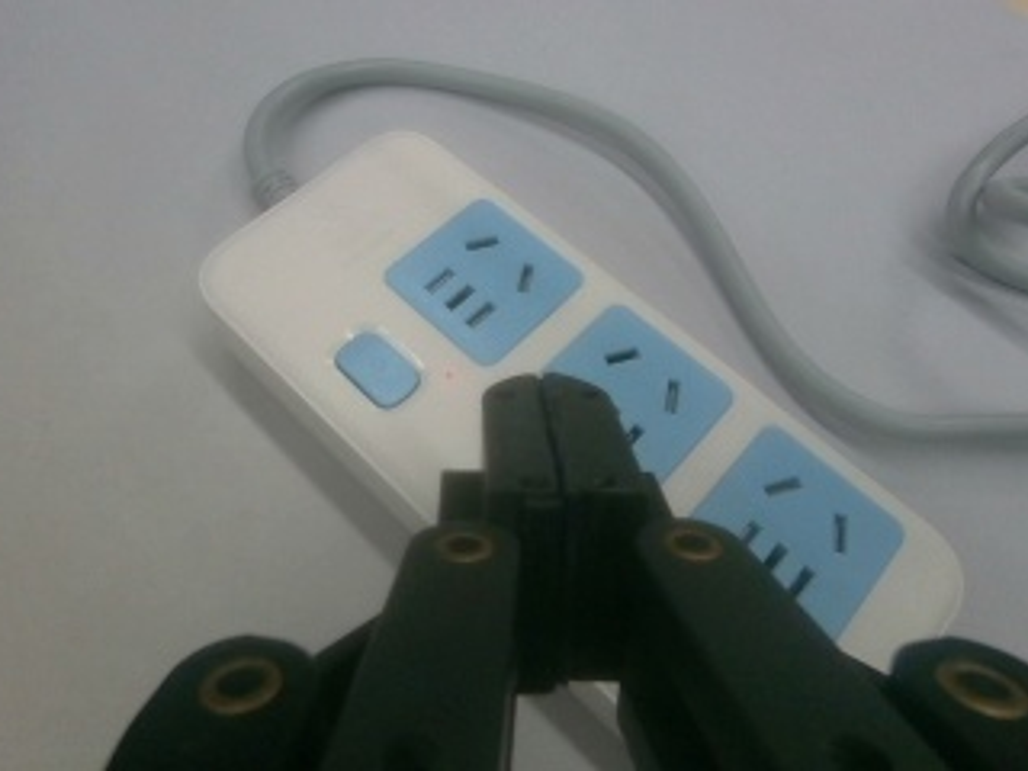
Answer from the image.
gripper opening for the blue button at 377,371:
0.012 m
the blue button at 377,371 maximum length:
0.019 m
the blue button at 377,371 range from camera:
0.147 m
